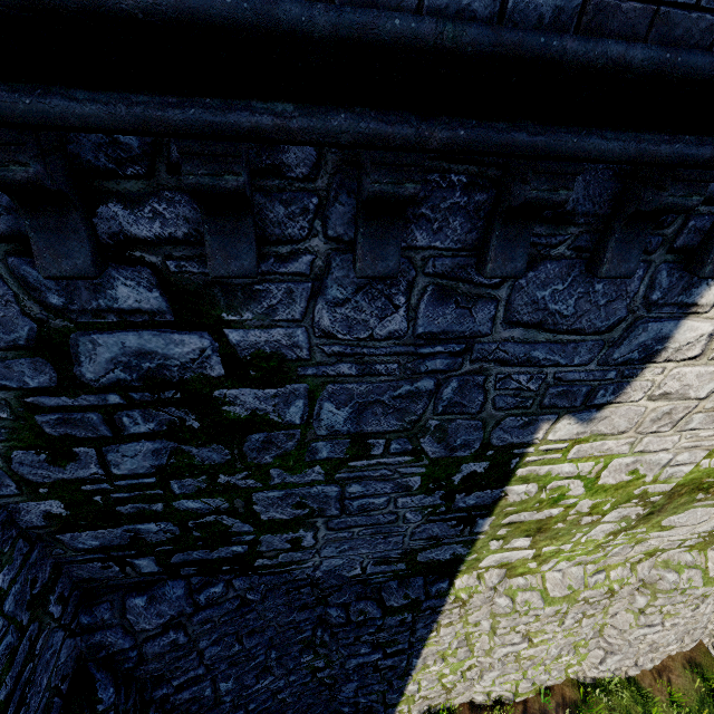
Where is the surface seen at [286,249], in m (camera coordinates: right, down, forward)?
(-0.51, -0.77, 2.56)

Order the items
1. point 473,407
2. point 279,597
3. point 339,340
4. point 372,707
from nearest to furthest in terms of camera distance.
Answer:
point 339,340
point 473,407
point 279,597
point 372,707

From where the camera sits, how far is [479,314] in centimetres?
317

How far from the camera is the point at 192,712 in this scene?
6398mm

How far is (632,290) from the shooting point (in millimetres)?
3277

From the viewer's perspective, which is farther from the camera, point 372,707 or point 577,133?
point 372,707

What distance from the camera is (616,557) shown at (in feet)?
25.2

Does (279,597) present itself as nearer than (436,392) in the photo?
No

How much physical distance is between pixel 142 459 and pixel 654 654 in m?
14.7

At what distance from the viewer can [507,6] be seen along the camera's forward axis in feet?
5.11

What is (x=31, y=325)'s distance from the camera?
8.59ft

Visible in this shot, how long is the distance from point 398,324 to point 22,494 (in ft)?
13.9

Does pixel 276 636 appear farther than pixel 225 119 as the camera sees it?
Yes

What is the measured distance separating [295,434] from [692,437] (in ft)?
18.3

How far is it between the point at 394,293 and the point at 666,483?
20.3 ft

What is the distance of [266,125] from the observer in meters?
1.74

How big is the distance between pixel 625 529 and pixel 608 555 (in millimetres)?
1175

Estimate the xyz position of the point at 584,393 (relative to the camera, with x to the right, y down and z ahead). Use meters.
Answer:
(2.60, 0.41, 4.09)

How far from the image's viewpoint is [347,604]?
661 centimetres

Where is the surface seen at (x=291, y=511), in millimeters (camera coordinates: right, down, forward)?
(-852, 2017, 4660)

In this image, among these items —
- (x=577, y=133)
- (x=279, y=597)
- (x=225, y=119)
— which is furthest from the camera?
(x=279, y=597)

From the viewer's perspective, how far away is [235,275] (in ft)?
7.92

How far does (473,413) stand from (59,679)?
6.16 meters
